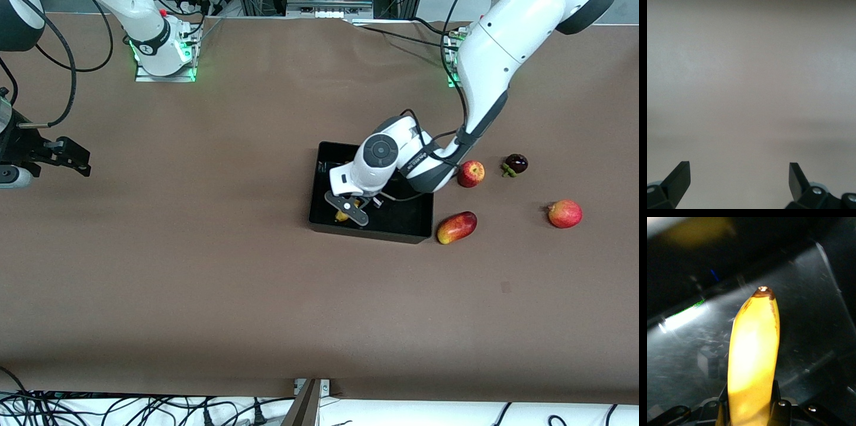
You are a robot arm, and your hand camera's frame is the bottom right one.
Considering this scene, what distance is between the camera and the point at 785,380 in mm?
173

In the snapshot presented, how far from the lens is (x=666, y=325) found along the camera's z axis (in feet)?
0.535

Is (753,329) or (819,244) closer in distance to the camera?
(753,329)

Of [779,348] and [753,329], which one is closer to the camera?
[753,329]

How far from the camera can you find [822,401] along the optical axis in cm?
17.7

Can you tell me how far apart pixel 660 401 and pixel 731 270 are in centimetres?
13.8

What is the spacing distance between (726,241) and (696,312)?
0.070 m

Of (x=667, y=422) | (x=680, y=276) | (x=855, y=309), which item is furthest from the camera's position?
(x=855, y=309)

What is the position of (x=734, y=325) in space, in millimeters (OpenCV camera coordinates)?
(-12, 3, 124)

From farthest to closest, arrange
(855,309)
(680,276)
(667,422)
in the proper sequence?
(855,309) > (680,276) > (667,422)

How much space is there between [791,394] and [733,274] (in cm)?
13.3

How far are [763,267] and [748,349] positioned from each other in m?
0.083

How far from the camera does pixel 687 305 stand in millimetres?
162

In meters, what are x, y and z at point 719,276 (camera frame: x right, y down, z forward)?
(-0.029, -0.040, 0.158)

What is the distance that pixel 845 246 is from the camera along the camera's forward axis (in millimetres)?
140

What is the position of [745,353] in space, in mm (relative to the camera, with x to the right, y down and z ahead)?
(-4, 21, 116)

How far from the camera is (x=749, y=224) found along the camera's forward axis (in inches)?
4.61

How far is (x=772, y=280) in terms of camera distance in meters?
0.162

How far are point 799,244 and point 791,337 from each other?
8.9 cm

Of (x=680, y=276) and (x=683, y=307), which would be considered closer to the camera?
(x=680, y=276)

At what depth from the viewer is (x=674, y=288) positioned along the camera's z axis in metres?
0.146

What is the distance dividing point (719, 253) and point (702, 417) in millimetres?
110

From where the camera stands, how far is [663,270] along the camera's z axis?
11.8cm
